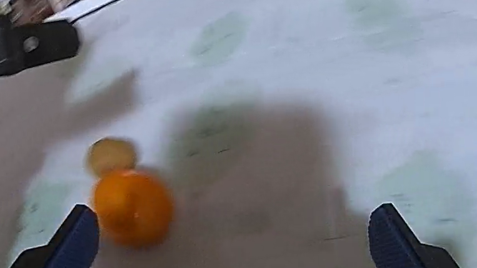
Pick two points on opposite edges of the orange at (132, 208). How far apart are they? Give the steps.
Physical size ≈ 3.6 cm
Edges: (132, 170), (132, 247)
Size in pixels = 247 - 170 = 77 px
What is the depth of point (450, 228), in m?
0.134
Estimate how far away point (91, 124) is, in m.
0.267
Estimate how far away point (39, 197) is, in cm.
22.7
